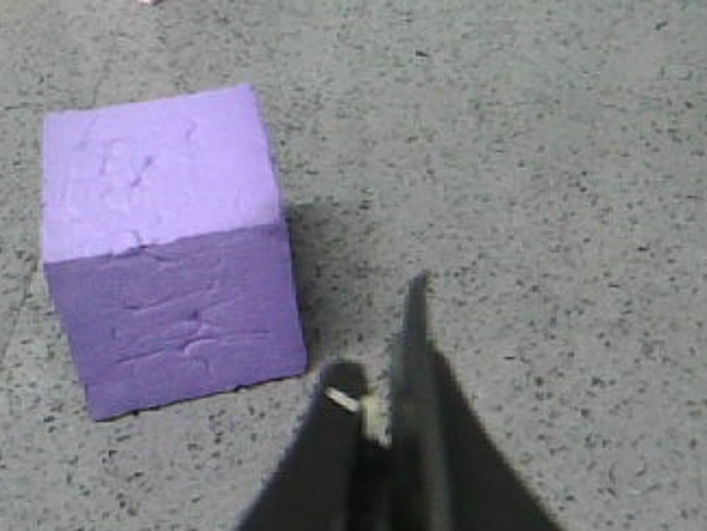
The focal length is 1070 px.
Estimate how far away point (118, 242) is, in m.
0.256
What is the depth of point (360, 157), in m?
0.368
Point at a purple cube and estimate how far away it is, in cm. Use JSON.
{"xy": [164, 227], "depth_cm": 25.9}
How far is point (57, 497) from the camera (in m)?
0.271
